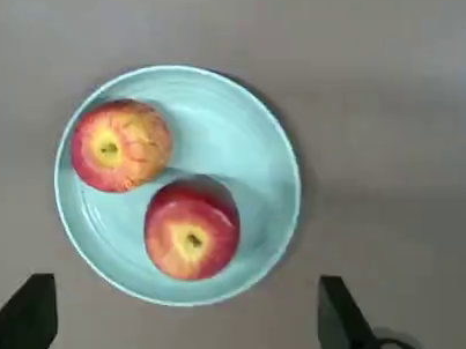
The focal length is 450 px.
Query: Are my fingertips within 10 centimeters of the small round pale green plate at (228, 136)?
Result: no
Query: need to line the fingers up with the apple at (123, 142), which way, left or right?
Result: left
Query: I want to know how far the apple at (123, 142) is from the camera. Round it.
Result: roughly 32 centimeters
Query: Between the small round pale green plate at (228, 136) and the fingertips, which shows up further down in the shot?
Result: the fingertips
